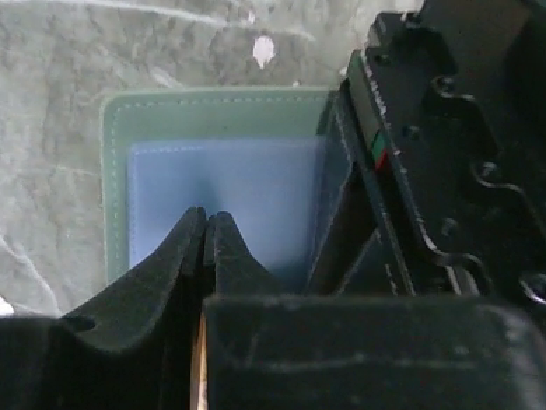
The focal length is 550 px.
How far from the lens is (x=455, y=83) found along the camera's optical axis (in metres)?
0.101

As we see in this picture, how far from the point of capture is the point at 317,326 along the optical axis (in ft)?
0.113

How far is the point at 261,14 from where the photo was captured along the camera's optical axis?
0.504 ft

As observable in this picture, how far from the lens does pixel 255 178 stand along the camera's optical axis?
0.162m

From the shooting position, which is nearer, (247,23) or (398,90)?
(398,90)

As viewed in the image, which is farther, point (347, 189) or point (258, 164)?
point (258, 164)

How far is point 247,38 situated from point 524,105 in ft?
0.269

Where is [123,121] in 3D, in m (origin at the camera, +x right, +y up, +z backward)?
(-0.041, 0.023, -0.147)

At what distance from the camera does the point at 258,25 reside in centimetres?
15.4

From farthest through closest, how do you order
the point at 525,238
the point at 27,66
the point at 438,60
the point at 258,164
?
the point at 258,164, the point at 27,66, the point at 438,60, the point at 525,238

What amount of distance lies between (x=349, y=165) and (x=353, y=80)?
1.8 cm

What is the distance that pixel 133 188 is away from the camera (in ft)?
0.499

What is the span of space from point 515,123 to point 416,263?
3.0 centimetres

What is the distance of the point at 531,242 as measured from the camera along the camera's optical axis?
0.285 ft

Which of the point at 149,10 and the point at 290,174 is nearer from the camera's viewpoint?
the point at 149,10

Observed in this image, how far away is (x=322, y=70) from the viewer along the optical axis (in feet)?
0.548

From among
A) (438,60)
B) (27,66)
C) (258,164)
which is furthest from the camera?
(258,164)

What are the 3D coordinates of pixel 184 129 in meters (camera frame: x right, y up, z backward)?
(-0.025, 0.021, -0.151)

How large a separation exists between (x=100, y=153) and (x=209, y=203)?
0.034 meters

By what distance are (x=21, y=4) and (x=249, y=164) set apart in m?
0.074

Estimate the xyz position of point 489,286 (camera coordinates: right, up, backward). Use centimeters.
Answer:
(3.1, -1.2, -8.4)

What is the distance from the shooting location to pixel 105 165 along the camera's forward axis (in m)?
0.150

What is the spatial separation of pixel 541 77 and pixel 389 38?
32 millimetres
